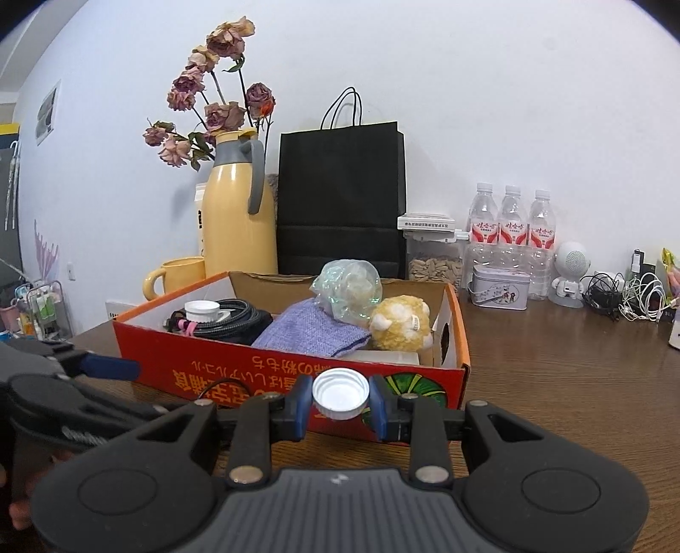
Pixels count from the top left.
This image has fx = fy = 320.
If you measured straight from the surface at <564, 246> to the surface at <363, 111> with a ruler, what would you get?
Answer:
518 millimeters
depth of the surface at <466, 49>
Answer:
482 millimeters
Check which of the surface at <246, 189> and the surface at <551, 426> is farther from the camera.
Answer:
The surface at <246, 189>
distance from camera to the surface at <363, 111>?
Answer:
607 millimeters
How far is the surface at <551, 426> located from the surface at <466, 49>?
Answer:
726 millimeters
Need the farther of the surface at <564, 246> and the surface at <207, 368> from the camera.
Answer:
The surface at <564, 246>
